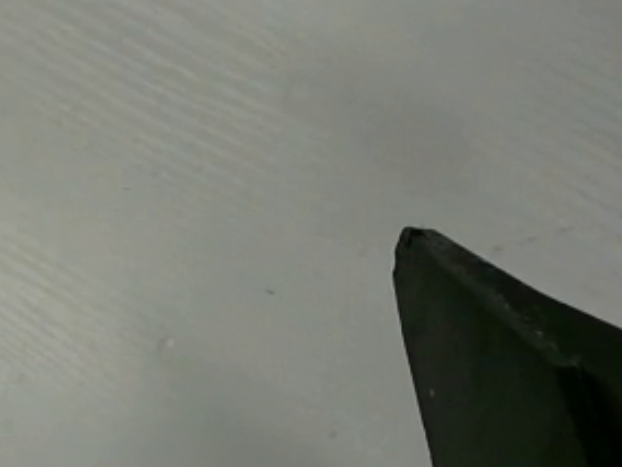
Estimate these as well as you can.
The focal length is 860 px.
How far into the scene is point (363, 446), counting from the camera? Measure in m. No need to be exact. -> Approximately 0.25 metres.
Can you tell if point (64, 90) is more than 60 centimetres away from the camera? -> No
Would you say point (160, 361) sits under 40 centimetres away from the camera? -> Yes
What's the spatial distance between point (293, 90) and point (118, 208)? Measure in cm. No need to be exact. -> My estimate is 6 centimetres.
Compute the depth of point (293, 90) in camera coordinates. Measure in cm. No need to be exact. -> Roughly 24 centimetres.
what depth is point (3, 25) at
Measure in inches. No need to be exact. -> Depth: 10 inches.
